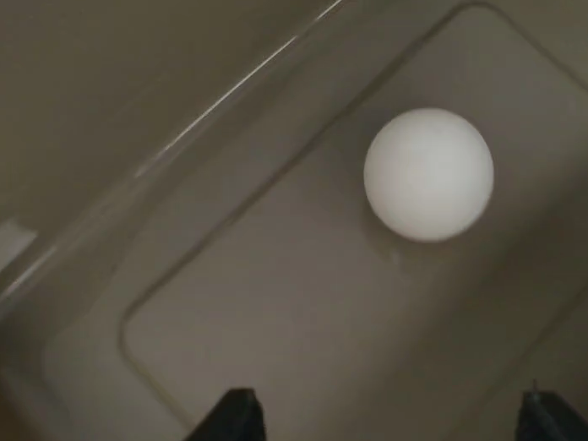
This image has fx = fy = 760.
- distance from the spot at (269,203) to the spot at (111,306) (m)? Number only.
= 0.063
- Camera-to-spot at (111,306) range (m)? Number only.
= 0.261
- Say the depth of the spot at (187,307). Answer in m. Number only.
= 0.259
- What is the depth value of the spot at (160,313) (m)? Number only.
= 0.259
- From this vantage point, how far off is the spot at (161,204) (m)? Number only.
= 0.272
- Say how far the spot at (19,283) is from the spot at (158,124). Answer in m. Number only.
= 0.071
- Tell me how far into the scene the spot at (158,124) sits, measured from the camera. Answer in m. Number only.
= 0.278
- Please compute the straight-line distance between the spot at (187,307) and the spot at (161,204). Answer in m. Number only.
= 0.038
